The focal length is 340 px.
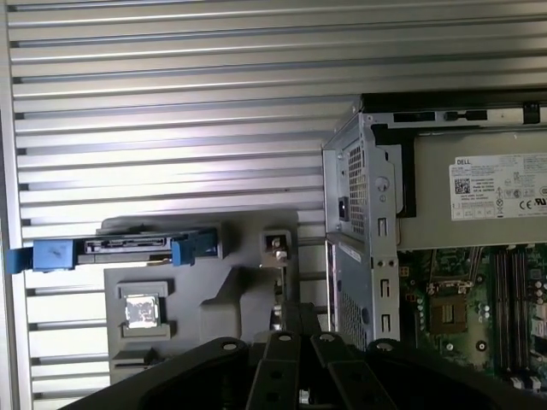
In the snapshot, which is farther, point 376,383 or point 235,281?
point 235,281

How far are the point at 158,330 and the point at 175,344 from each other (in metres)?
0.026

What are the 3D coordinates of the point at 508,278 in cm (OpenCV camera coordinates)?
(25.5, 7.6, 36.4)

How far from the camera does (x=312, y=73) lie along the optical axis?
37.5 centimetres

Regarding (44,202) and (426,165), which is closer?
(426,165)

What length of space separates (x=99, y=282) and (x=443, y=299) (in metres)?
0.382

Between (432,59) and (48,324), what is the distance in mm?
527

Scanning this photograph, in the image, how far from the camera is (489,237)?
0.225 m

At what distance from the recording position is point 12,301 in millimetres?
383

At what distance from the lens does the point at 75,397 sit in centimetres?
38.2

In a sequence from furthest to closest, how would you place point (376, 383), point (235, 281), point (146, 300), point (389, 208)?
point (146, 300)
point (235, 281)
point (389, 208)
point (376, 383)

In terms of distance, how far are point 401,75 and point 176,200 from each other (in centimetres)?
28.7

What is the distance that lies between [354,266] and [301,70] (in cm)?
23.5

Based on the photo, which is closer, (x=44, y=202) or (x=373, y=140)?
(x=373, y=140)

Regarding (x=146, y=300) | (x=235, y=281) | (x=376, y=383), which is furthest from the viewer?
(x=146, y=300)

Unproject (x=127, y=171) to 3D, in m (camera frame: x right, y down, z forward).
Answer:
(-0.164, -0.042, 0.378)

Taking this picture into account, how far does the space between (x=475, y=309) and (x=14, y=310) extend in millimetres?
522

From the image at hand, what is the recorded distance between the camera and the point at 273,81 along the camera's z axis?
1.233 feet

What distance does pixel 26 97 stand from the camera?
0.376 meters

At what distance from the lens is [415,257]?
36.5 centimetres

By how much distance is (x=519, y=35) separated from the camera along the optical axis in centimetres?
37.2

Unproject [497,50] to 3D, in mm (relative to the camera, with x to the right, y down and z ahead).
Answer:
(249, -176, 373)

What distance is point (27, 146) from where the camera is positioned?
37.7 cm
